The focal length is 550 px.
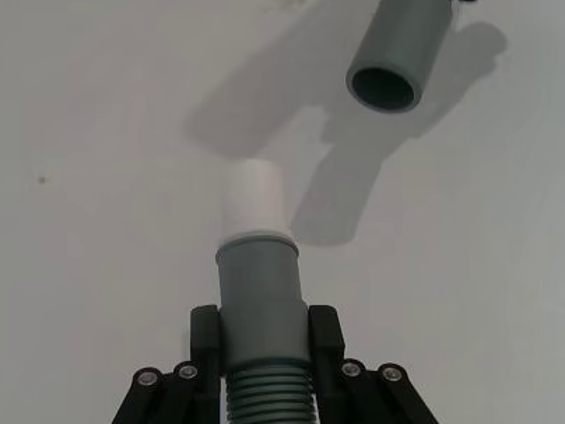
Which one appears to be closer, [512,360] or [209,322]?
[209,322]

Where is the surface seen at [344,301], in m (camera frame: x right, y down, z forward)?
(0.030, 0.043, 0.264)

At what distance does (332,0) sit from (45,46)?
0.222 m

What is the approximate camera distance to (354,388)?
140 millimetres

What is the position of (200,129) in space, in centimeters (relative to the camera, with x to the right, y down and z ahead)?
(-5.2, -5.2, 35.0)

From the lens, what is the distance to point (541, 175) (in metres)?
0.292

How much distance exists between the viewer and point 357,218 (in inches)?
11.46

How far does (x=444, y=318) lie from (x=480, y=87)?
0.496ft

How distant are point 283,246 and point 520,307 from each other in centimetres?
13.8

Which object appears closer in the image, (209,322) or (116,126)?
(209,322)

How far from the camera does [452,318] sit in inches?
9.91

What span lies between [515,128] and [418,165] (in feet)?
0.187

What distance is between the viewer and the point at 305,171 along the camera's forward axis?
12.43 inches

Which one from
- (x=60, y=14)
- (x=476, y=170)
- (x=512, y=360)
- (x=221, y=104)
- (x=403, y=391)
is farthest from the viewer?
(x=60, y=14)

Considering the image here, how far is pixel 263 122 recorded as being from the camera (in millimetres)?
345

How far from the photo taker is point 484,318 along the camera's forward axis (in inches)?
9.86

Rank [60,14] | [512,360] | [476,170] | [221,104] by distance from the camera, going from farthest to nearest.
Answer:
[60,14] > [221,104] > [476,170] > [512,360]

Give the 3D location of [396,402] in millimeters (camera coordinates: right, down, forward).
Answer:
(29, 48, 138)

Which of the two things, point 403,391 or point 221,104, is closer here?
point 403,391

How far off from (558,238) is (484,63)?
0.129m

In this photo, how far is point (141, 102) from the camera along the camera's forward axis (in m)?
0.374

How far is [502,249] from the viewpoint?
0.269 metres

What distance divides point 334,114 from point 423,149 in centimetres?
5.8
